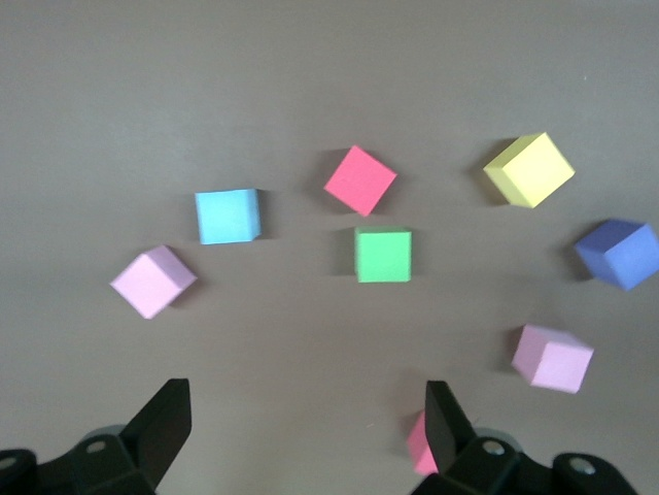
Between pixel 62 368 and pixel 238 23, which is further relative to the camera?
pixel 62 368

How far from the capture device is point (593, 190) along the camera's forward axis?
0.527 m

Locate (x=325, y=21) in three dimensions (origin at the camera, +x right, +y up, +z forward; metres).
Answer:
(-0.008, 0.281, 0.483)

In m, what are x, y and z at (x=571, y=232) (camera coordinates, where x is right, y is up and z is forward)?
(0.325, 0.026, 0.538)

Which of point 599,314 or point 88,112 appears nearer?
point 88,112

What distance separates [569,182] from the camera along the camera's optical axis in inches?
20.64

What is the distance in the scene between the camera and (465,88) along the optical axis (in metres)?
0.500

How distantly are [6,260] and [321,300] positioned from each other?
433 millimetres

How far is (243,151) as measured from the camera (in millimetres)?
512

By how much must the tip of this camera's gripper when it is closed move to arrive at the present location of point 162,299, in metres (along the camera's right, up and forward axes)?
(-0.199, 0.004, 0.324)

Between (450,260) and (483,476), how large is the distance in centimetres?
47.0

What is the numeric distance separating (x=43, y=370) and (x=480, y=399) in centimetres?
63.6

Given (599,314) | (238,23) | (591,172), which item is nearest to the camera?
(238,23)

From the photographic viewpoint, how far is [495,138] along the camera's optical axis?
1.681ft

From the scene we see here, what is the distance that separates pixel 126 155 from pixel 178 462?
455mm

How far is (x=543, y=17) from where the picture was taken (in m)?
0.484

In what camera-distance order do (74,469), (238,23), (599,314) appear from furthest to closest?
(599,314) > (238,23) > (74,469)

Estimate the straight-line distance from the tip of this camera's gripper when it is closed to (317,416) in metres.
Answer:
0.460

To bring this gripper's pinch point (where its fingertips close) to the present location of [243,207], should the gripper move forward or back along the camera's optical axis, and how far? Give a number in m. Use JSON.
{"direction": "forward", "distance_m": 0.303}

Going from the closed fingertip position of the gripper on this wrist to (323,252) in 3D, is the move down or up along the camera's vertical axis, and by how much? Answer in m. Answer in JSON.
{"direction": "up", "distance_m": 0.062}

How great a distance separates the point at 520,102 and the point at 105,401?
708 millimetres

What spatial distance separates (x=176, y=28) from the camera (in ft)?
1.585

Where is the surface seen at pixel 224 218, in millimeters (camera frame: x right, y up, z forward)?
(-127, 40, 468)

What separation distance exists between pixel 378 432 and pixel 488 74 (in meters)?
0.517

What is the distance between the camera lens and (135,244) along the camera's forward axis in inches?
21.08

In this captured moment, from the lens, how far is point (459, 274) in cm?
54.8

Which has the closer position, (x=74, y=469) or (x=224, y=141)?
(x=74, y=469)
